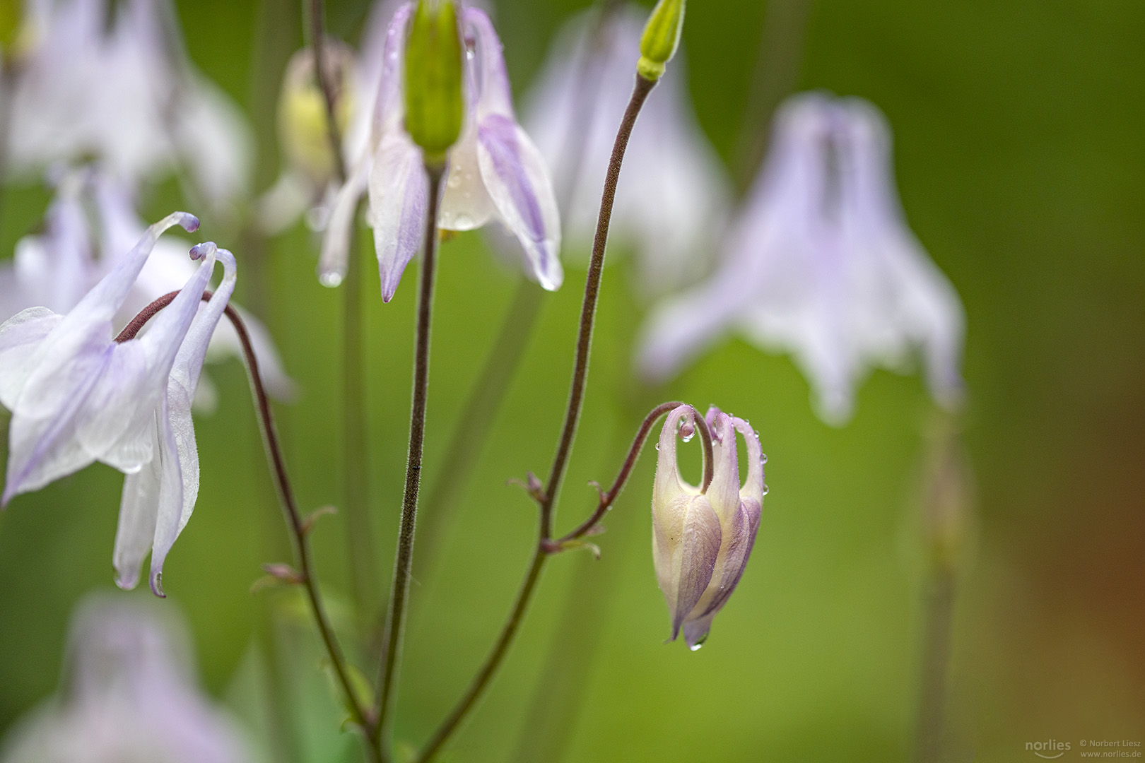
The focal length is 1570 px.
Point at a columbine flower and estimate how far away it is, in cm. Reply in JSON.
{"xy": [821, 265], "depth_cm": 21.6}
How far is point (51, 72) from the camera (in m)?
0.203
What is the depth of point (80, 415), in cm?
12.4
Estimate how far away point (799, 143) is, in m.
0.217
